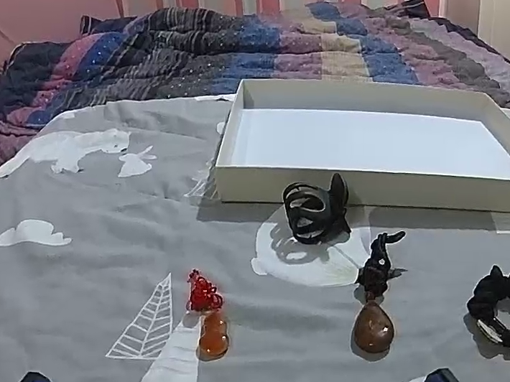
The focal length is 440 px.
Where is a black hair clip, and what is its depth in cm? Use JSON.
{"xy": [317, 214], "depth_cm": 32.3}
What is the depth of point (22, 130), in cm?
123.2
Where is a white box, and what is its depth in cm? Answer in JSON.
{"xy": [405, 146], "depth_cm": 45.6}
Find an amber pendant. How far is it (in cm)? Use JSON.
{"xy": [373, 331], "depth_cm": 25.4}
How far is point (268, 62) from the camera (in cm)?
144.6
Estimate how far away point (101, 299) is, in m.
0.300
